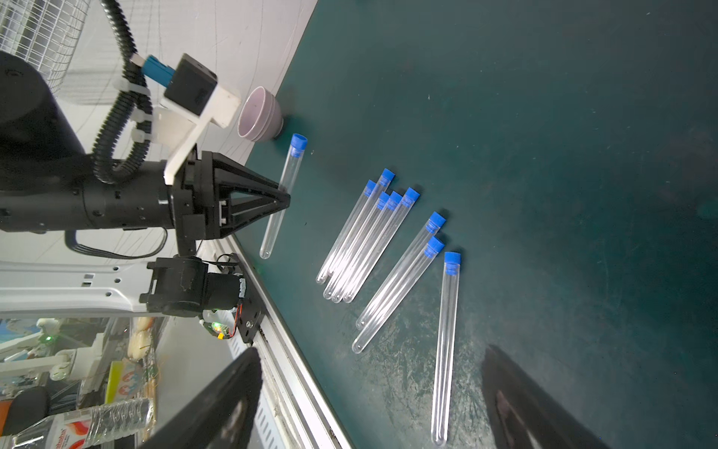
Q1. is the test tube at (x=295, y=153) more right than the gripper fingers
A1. no

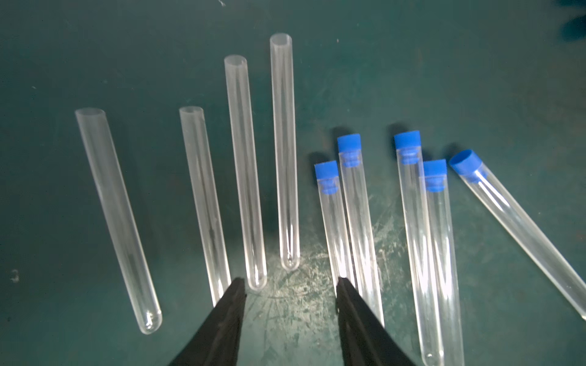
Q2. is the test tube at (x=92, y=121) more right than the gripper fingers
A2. no

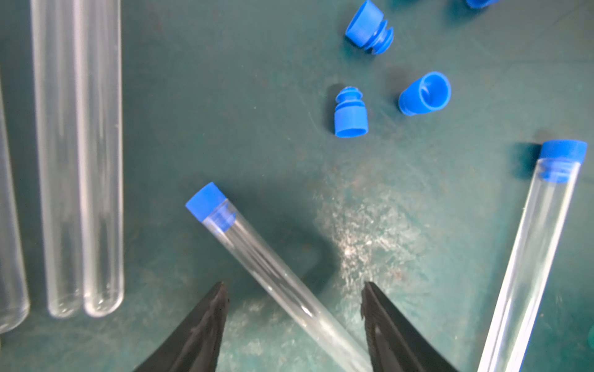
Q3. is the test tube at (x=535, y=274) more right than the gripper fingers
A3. yes

